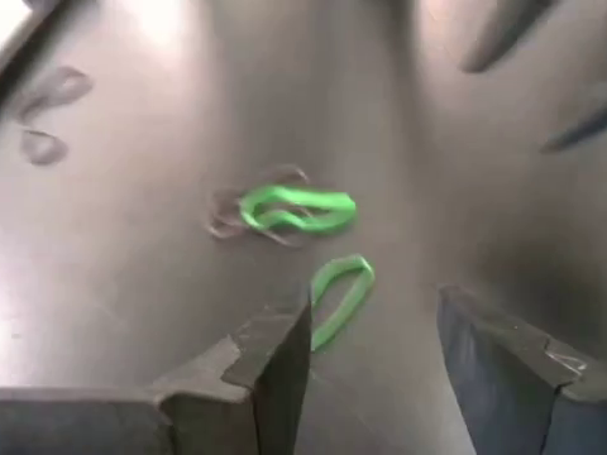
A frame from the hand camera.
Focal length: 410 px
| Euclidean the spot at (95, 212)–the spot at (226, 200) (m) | 0.101 |
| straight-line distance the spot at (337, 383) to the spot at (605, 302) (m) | 0.157 |
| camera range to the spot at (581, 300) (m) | 0.217 |
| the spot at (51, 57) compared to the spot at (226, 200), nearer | spot at (226, 200) |
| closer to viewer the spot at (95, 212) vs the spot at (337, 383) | spot at (337, 383) |
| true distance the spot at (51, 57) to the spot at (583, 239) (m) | 0.514 |
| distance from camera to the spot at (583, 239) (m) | 0.235 |
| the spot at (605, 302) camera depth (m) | 0.214 |
